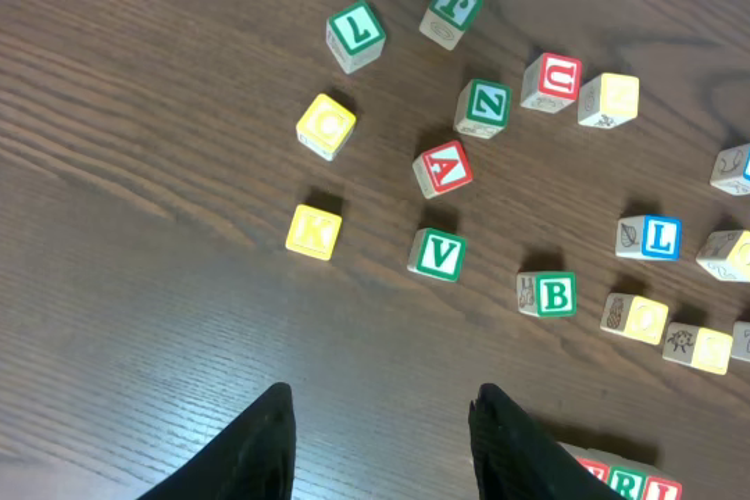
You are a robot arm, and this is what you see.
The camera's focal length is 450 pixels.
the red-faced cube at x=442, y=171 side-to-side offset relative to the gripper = 0.04 meters to the right
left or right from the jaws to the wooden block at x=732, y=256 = Right
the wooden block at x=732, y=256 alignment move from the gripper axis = 0.27 meters to the right; 0.08 meters down
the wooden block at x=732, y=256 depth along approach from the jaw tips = 0.23 meters
